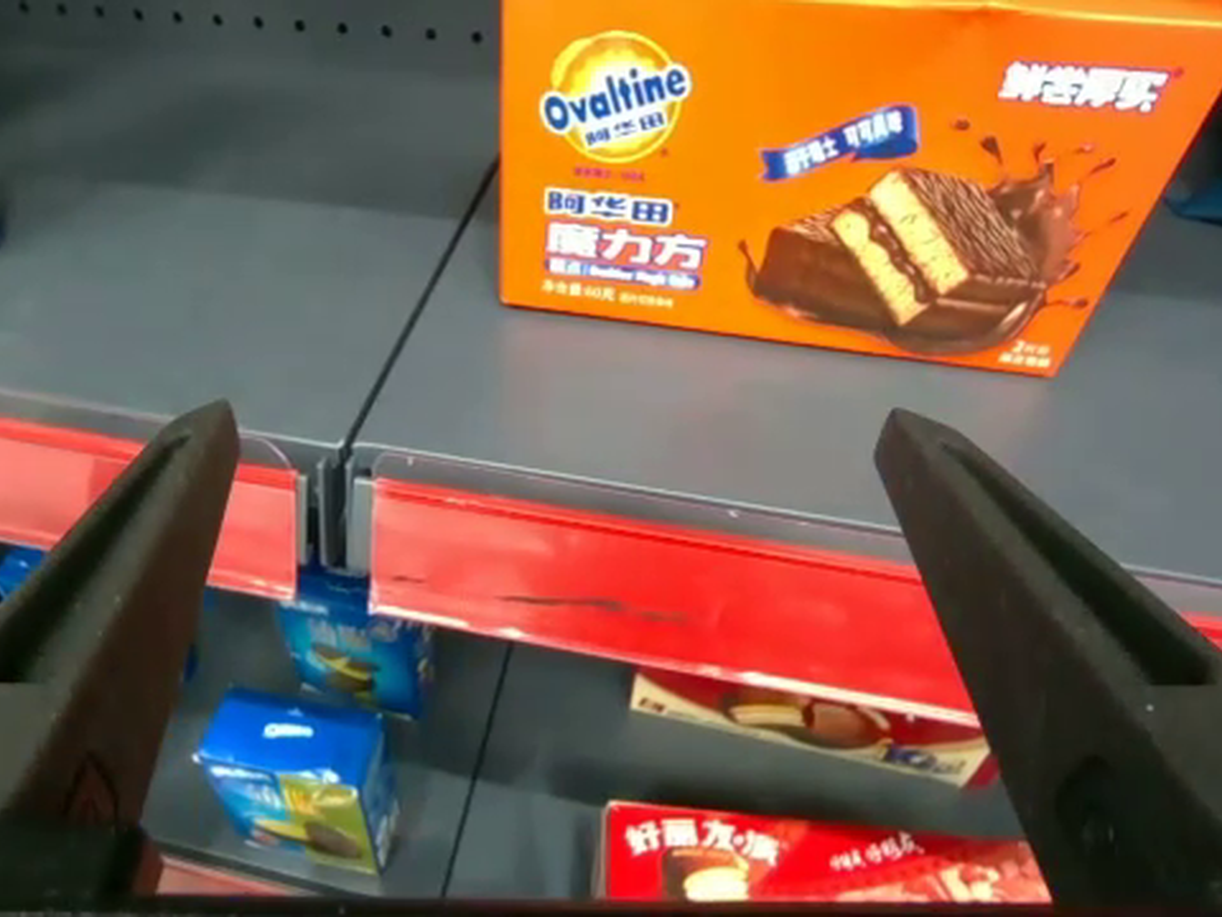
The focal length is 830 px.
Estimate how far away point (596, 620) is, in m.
0.236
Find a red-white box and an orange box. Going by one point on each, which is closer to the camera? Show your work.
Red-white box: at (681, 854), depth ≈ 46.3 cm
Orange box: at (833, 174), depth ≈ 22.7 cm
Comparison: 22.7 < 46.3
Closer to the camera: orange box
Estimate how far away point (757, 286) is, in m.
0.254
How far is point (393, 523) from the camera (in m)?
0.239
